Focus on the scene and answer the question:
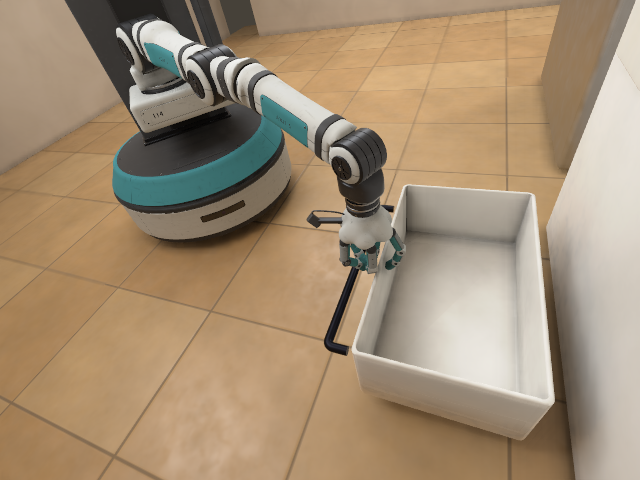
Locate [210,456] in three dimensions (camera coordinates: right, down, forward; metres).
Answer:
(-0.214, 0.424, 0.656)

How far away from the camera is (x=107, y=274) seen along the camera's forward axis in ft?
3.600

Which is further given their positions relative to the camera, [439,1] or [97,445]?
[439,1]

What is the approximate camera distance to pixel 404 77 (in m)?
1.846

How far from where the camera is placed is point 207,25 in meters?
1.012

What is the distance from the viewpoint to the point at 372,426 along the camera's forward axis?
2.115 feet

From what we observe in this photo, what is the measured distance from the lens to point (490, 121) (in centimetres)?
136.3

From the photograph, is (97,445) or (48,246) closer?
(97,445)

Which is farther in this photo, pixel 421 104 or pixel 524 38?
pixel 524 38

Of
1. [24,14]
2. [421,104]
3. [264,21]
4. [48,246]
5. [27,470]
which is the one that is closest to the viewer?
[27,470]

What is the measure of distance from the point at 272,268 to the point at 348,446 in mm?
509

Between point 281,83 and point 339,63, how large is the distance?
6.125 feet

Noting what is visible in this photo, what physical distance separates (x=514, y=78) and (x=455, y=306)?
1.415 metres

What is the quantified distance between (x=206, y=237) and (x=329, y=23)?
8.549ft

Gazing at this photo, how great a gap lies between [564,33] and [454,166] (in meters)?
0.642

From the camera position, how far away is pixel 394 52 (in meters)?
2.171

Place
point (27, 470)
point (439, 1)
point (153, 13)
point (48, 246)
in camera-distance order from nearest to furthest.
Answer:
1. point (27, 470)
2. point (153, 13)
3. point (48, 246)
4. point (439, 1)

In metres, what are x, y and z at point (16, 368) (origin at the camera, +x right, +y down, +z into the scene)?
(-0.805, 0.341, 0.890)

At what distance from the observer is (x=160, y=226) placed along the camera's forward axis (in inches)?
41.01

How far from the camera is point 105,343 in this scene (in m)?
0.898

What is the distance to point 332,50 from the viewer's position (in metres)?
2.438

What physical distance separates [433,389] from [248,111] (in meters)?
1.061

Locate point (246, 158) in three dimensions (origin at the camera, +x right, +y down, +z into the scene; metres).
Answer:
(-0.222, -0.247, 1.015)
